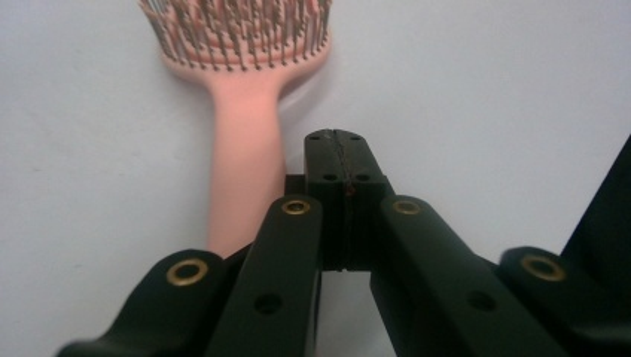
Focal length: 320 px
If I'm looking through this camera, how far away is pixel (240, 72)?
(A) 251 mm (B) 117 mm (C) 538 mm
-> (B)
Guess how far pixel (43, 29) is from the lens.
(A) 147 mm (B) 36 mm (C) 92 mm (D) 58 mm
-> (A)
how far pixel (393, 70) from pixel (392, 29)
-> 29 mm
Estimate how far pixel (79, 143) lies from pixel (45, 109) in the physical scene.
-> 24 mm
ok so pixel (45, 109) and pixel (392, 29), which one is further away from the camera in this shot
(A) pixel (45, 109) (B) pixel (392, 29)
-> (B)
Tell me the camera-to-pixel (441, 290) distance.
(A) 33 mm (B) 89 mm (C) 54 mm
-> (C)
